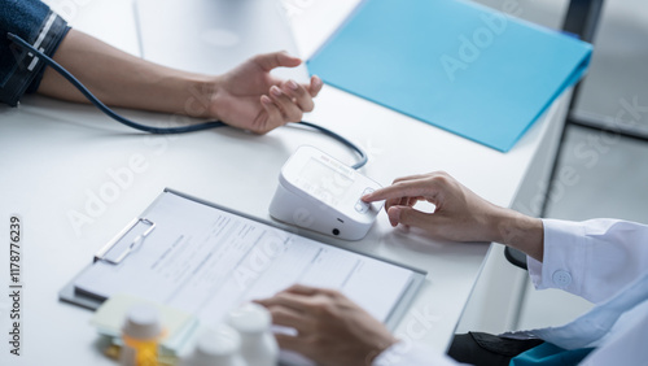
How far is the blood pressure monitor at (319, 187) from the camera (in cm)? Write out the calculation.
Edges: (278, 176), (380, 210)
Real size ≈ 14.6 cm
Apparent size = sqrt((380 - 278)^2 + (210 - 176)^2) = 108 px
Focal length ≈ 710 px
Depth = focal length * real size / apparent size = 710 * 14.6 / 108 = 96.0 cm
